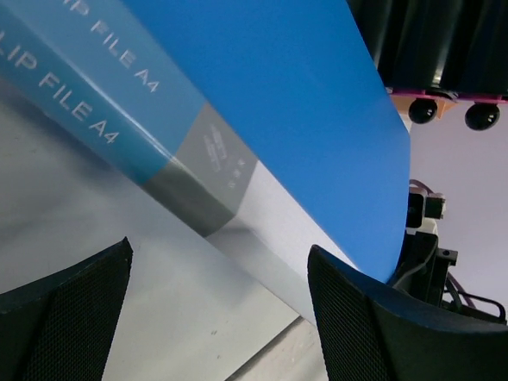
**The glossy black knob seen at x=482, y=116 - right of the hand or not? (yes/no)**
Yes.

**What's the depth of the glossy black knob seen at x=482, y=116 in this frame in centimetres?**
35.3 cm.

